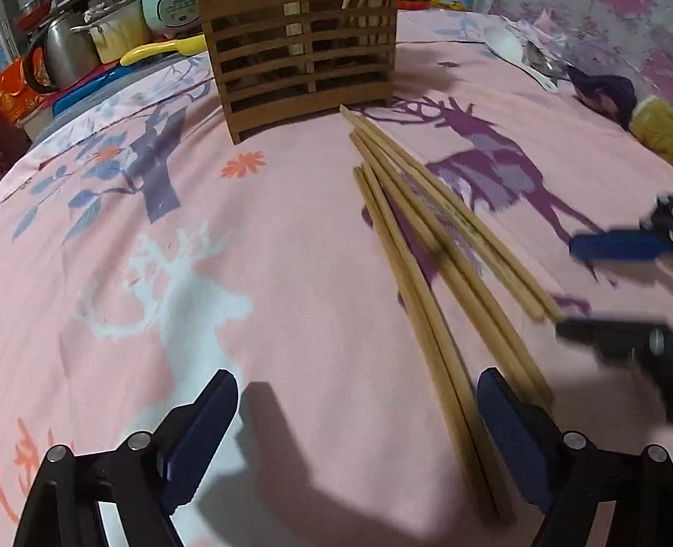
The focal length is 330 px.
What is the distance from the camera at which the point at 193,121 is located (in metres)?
0.252

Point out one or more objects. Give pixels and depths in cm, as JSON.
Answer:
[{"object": "holder", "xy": [299, 48], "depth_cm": 19.7}, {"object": "pink cloth", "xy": [90, 241], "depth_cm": 17.3}, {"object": "spoon", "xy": [510, 51], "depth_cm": 35.1}, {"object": "chopsticks", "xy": [443, 263], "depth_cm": 15.1}]

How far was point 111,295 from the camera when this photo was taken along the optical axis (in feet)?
0.492

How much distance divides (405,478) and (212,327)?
0.102m

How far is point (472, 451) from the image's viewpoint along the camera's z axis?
102 mm

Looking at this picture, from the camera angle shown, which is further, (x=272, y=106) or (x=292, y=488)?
(x=272, y=106)

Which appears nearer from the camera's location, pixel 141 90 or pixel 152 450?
pixel 152 450

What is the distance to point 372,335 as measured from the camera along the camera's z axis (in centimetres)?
13.4

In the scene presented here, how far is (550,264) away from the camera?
15.1cm

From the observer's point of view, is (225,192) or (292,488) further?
(225,192)

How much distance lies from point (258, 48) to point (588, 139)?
0.291 m

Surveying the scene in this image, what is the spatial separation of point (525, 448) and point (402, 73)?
335 mm

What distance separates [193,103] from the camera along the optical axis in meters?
0.269

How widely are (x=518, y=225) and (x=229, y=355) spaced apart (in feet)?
0.542

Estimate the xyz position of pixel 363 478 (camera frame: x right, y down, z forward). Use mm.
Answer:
(9, 73, 101)

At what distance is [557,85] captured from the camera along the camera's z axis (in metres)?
0.307

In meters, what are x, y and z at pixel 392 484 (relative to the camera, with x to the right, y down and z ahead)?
(0.019, 0.075, 0.099)

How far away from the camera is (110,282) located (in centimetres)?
15.5
